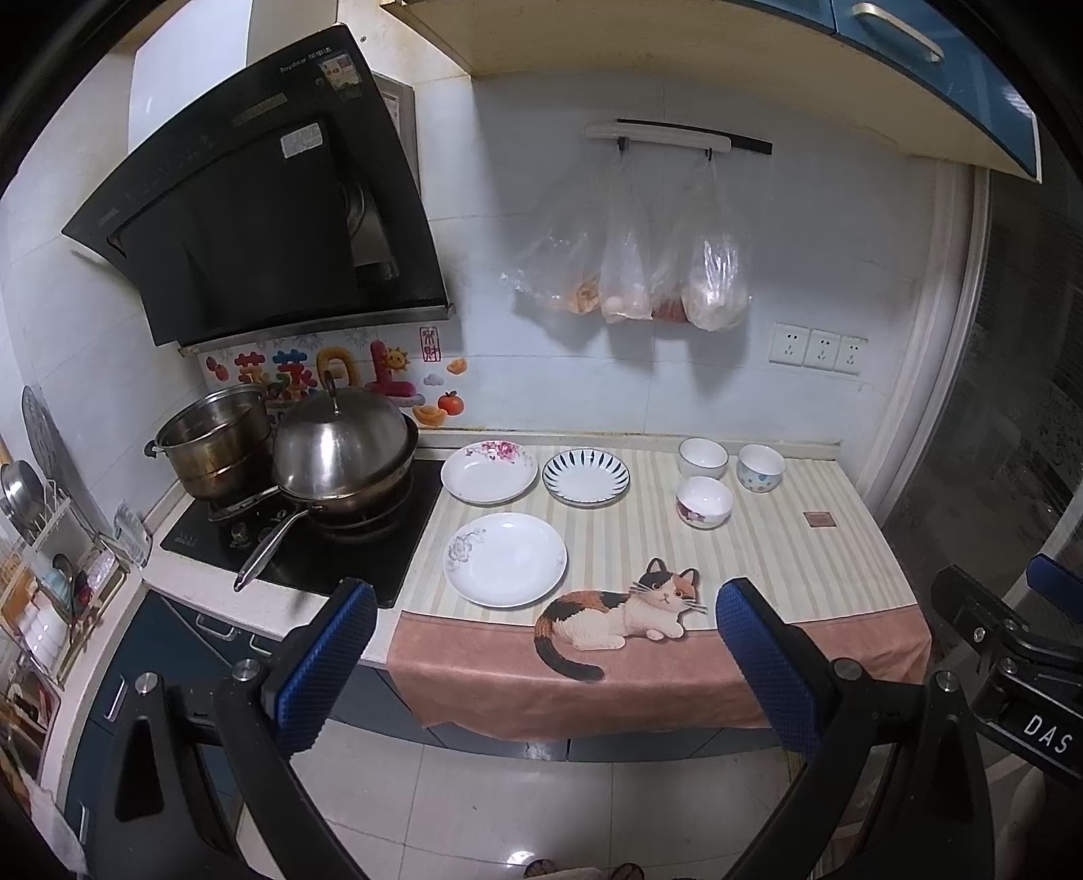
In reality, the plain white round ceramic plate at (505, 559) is 8.2 inches wide.
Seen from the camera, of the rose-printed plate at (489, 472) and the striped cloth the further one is the rose-printed plate.
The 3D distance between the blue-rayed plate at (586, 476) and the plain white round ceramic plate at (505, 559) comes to 10.6 inches.
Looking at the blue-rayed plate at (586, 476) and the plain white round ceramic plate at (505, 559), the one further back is the blue-rayed plate.
